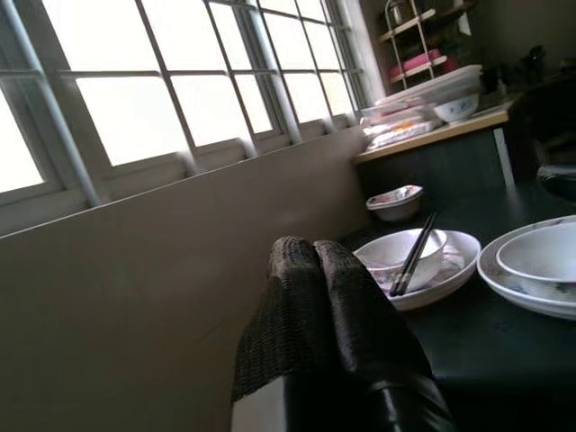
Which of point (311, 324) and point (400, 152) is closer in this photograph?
point (311, 324)

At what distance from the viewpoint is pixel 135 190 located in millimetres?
583

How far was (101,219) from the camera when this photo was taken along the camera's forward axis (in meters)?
0.450

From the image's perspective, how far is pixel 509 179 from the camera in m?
0.846

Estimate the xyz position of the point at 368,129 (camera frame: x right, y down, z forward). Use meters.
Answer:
(0.230, -0.259, 1.094)

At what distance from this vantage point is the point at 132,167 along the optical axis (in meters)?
0.588

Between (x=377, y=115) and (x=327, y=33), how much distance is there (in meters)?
0.373

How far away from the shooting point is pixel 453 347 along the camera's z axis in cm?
36.2

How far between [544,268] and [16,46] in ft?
2.360

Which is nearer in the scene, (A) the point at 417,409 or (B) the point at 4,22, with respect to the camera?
(A) the point at 417,409

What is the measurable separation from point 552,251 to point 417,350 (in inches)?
16.94

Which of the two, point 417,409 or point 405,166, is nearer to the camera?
point 417,409

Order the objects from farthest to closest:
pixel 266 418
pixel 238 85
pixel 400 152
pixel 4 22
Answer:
pixel 400 152, pixel 238 85, pixel 4 22, pixel 266 418

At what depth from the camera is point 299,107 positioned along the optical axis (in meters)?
1.033

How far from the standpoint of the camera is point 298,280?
7.1 cm

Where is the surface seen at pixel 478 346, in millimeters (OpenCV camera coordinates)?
(180, 127, 350)

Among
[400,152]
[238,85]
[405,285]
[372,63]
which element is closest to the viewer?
[405,285]

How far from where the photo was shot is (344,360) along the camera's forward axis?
63mm

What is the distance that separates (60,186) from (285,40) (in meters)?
0.758

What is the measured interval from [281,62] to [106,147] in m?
0.580

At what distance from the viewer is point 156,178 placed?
620 millimetres

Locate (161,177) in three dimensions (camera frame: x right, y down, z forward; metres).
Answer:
(-0.225, -0.065, 0.629)
